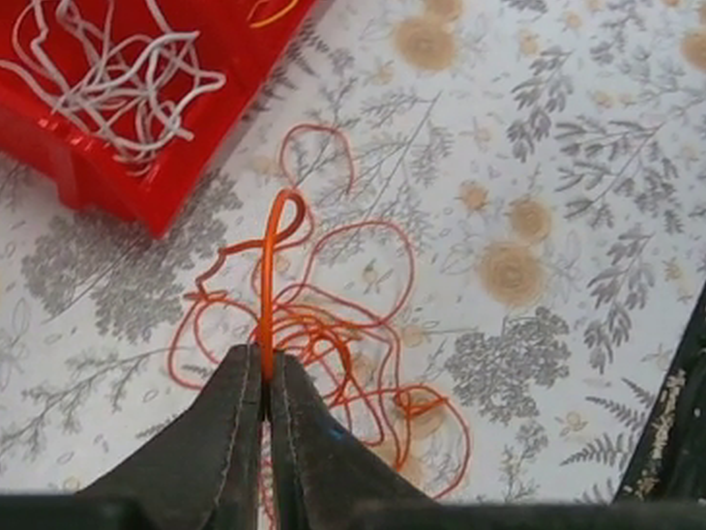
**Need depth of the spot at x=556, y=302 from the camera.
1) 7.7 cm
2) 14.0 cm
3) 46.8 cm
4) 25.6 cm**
3

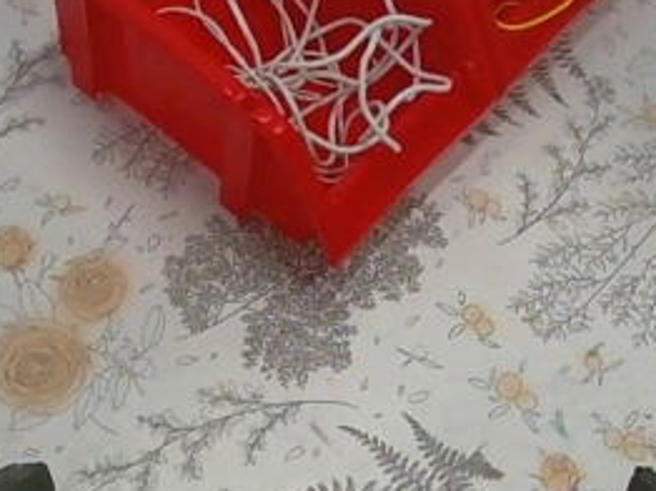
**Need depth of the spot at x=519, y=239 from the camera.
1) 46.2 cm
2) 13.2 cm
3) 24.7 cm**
1

